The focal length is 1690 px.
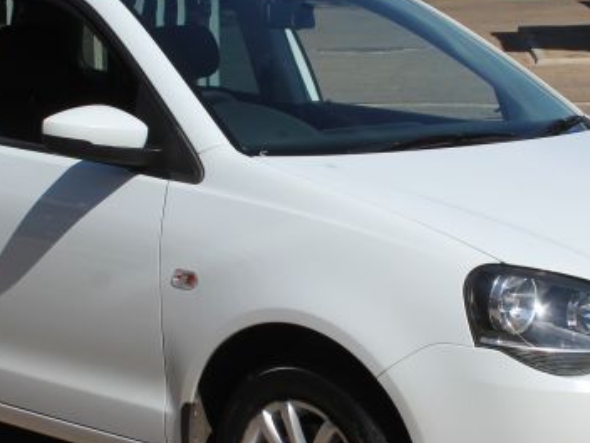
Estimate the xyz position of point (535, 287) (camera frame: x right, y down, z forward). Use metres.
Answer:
(0.58, 0.16, 4.09)

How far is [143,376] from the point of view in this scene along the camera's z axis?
480cm

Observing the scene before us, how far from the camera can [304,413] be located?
4.41 meters

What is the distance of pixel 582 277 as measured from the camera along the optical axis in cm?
411

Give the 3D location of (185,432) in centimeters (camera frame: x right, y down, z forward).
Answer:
(-31, 59, 470)

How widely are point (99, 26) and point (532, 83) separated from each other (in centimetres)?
158

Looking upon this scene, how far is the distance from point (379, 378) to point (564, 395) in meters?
0.46

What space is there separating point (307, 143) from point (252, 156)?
22 centimetres

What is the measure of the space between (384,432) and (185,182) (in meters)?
0.97

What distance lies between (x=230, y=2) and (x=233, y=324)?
1.37 metres

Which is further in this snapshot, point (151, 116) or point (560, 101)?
point (560, 101)

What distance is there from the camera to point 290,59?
5546mm

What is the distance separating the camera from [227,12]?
17.7 ft

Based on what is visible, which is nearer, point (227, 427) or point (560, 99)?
point (227, 427)

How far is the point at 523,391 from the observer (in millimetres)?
4002

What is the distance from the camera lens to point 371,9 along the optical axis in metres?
5.83

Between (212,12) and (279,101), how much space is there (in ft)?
1.32

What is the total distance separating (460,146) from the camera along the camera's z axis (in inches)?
195

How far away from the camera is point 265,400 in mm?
4472

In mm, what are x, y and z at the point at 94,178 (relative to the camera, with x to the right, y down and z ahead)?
(-586, -125, 4937)
